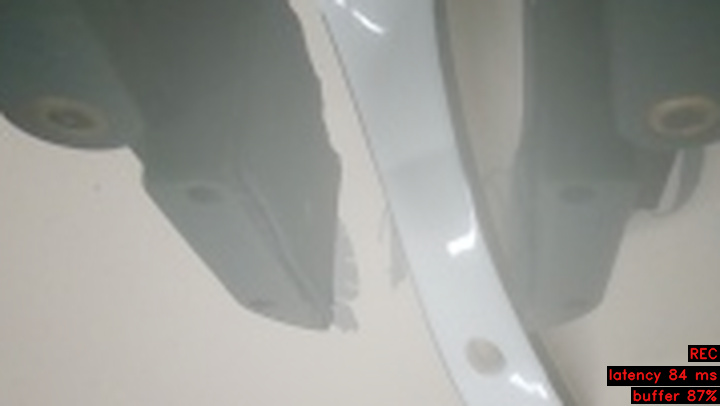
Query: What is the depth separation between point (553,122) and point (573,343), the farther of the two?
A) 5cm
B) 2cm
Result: A
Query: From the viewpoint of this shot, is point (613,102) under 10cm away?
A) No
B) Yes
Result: B
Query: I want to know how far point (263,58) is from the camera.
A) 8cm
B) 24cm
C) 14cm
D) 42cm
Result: A
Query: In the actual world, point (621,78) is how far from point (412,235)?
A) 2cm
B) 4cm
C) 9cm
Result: B
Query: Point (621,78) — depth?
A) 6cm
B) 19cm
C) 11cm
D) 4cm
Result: A
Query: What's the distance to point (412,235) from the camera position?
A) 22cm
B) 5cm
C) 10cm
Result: C
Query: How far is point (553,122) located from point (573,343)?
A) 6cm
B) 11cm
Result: A
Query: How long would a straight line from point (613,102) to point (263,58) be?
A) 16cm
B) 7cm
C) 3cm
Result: C
